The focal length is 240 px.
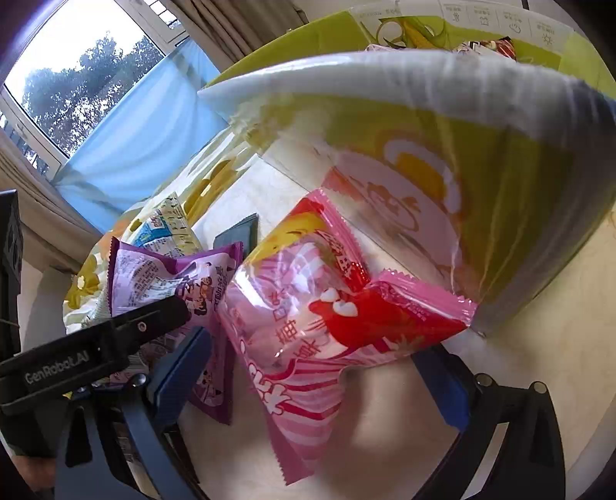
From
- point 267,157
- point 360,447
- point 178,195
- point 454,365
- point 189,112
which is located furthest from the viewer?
point 189,112

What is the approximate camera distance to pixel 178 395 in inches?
2.81

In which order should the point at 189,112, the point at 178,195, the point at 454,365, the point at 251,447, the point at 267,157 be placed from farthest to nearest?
1. the point at 189,112
2. the point at 178,195
3. the point at 267,157
4. the point at 251,447
5. the point at 454,365

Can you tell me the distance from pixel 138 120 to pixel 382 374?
61.53 inches

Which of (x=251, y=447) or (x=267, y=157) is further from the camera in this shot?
(x=267, y=157)

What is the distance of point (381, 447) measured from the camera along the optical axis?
10.3 centimetres

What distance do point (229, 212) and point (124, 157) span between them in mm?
1362

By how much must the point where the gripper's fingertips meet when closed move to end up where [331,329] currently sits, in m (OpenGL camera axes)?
(0.008, 0.010, 0.040)

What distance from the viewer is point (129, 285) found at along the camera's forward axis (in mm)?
126

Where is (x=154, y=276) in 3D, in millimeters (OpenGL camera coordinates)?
(-107, -10, -139)

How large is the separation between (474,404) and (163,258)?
195 millimetres

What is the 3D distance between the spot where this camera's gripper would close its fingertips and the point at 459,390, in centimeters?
8.6

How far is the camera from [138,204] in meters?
1.017

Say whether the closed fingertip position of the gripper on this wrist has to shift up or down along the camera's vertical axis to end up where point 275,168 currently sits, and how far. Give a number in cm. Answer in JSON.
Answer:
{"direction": "up", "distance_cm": 14.8}

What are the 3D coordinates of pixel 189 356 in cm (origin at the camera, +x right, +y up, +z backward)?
(-5.0, -4.0, -8.5)

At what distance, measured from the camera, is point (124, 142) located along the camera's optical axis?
3.070 feet

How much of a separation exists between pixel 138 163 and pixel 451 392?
5.271ft

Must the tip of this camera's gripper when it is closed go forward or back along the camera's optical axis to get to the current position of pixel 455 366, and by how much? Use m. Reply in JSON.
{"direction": "back", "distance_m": 0.057}

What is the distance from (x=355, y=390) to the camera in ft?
0.420

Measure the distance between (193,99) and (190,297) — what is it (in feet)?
4.721

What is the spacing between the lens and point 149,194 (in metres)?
1.205

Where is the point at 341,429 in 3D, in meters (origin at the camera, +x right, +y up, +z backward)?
(0.020, -0.103, -0.118)

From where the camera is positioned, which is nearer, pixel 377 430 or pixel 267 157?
pixel 377 430

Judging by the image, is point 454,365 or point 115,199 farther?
point 115,199

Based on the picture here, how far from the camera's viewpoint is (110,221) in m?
1.141

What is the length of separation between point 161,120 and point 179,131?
14.7cm

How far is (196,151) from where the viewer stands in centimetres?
121.9
